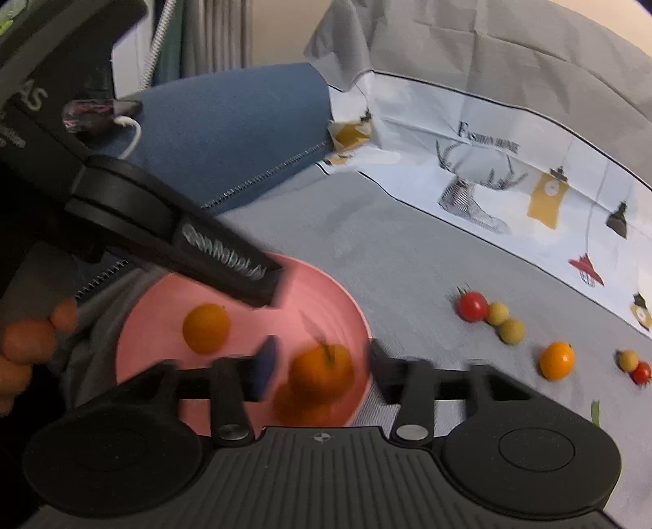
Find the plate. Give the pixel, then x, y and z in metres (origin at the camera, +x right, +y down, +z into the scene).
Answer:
(163, 309), at (-0.138, 0.032, 0.237)

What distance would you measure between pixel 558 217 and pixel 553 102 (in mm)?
201

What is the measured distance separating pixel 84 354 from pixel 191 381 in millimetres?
199

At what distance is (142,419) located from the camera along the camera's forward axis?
0.055 meters

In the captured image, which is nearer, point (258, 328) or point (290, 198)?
point (258, 328)

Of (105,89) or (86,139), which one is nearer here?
(86,139)

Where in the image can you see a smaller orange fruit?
(300, 409)

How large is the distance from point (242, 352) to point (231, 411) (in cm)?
17.2

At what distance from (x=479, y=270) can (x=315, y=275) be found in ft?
0.666

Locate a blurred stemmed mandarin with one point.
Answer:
[323, 370]

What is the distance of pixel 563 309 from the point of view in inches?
11.53

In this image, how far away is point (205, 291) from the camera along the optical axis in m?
0.263

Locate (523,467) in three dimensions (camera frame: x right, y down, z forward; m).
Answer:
(0.038, 0.037, 0.040)

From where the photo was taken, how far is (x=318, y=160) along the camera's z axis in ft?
1.629

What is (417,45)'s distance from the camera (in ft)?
1.365

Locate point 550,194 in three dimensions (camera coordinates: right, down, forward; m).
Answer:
(0.397, -0.138, 0.415)

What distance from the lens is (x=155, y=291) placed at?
0.239m

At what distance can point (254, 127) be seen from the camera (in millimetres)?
343

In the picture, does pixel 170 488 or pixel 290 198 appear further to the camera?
pixel 290 198

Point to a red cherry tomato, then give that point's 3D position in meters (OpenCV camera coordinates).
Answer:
[473,306], at (0.147, 0.033, 0.274)

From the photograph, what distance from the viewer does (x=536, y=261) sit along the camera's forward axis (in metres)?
0.355
